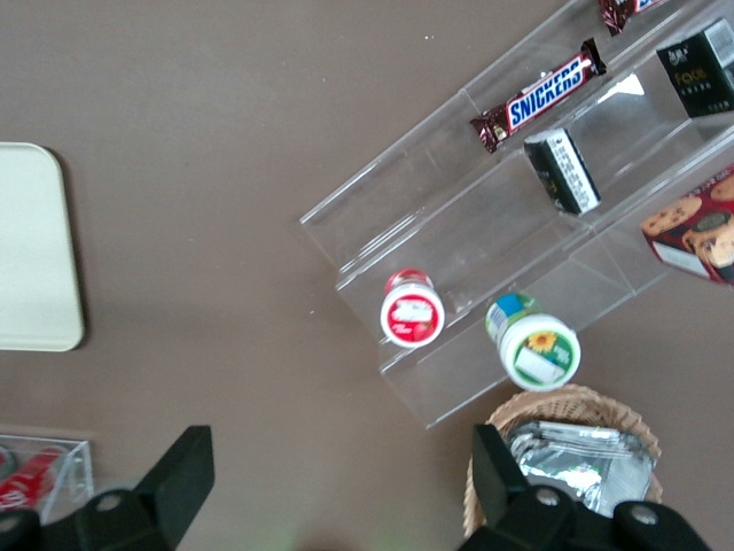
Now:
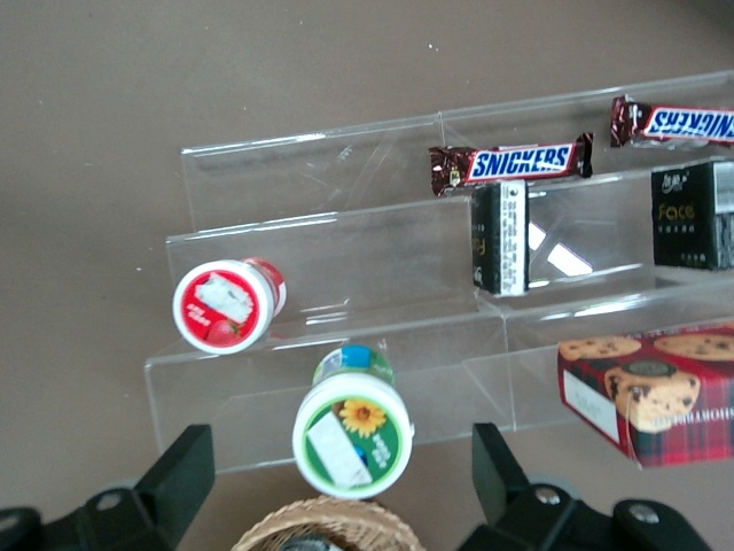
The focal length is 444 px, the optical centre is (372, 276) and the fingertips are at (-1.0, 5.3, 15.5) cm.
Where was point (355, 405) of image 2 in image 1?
[534, 337]
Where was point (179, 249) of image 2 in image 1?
[348, 291]
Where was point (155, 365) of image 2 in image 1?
[387, 369]
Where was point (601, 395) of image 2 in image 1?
[685, 252]
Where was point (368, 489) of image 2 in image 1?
[565, 377]
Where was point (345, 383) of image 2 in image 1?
[522, 328]
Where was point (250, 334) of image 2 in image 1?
[438, 323]
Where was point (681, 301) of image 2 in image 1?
[727, 143]
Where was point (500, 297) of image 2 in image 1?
[583, 214]
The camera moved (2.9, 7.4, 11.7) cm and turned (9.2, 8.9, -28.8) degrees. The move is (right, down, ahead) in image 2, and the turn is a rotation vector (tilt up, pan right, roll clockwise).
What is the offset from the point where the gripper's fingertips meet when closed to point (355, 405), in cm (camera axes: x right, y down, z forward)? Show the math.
Same point in image 1: (534, 337)
Lens distortion: small
Without the rotation = (534, 337) rotated by (-9.2, -8.9, 28.8) degrees = (401, 461)
Shift in y = 461 − 405 = 56 px
Pixels from centre = 461 − 276 = 185 px
Depth = (focal length × move down − pixels from centre × move ahead) / shift = (444 × 7.4 − 185 × 11.7) / 56 = (3285.6 − 2164.5) / 56 = 1121.1 / 56 = 20.0 cm
Right of the camera = (x − centre x) × depth / focal length = (355 − 372) × 20.0 / 444 = -0.8 cm
Down from the camera = (y − centre y) × depth / focal length = (405 − 276) × 20.0 / 444 = 5.8 cm
From the fingertips = (right, down, depth) − fingertips = (-0.8, 5.8, 20.0) − (-1.0, 5.3, 15.5) = (0.2, 0.5, 4.5) cm
Between the fingers? no
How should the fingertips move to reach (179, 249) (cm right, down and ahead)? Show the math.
Same point in image 1: (348, 291)
Lens distortion: small
Without the rotation = (348, 291) rotated by (-9.2, -8.9, 28.8) degrees = (257, 330)
Shift in y = 330 − 249 = 81 px
Pixels from centre = 330 − 276 = 54 px
Depth = (focal length × move down − pixels from centre × move ahead) / shift = (444 × 7.4 − 54 × 11.7) / 81 = (3285.6 − 631.8) / 81 = 2653.8 / 81 = 32.8 cm
Right of the camera = (x − centre x) × depth / focal length = (179 − 372) × 32.8 / 444 = -14.3 cm
Down from the camera = (y − centre y) × depth / focal length = (249 − 276) × 32.8 / 444 = -2.0 cm
From the fingertips = (right, down, depth) − fingertips = (-14.3, -2.0, 32.8) − (-1.0, 5.3, 15.5) = (-13.3, -7.3, 17.3) cm
Between the fingers? no
